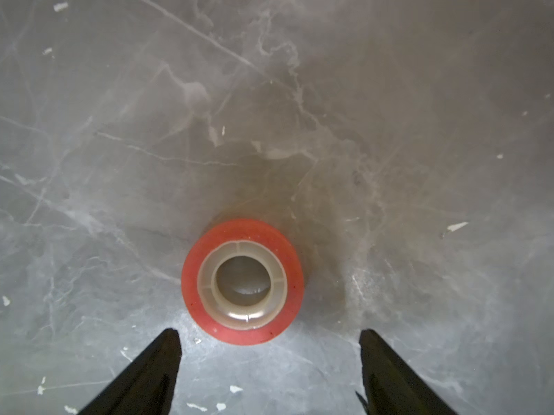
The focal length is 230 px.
- which is deeper the spot at pixel (116, 400) or the spot at pixel (366, 162)
Tell me briefly.
- The spot at pixel (366, 162) is deeper.
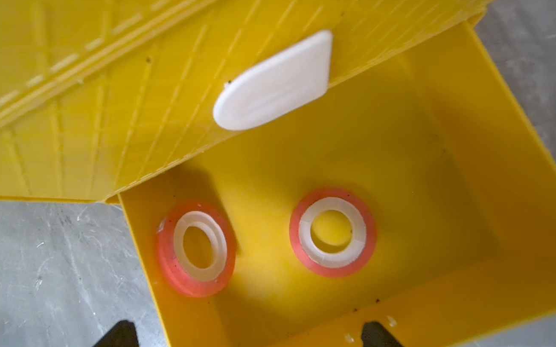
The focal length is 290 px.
- which is deeper the spot at pixel (234, 211) or the spot at pixel (19, 111)
Tell me briefly.
- The spot at pixel (234, 211) is deeper.
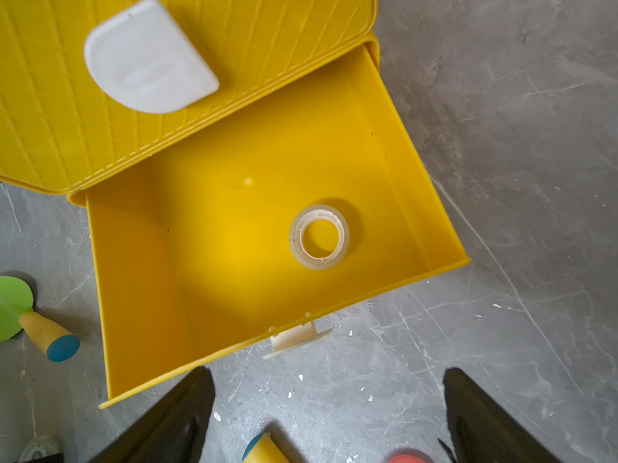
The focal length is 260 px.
- which is deeper the spot at pixel (400, 212) or the spot at pixel (390, 338)
Tell me briefly.
- The spot at pixel (390, 338) is deeper.
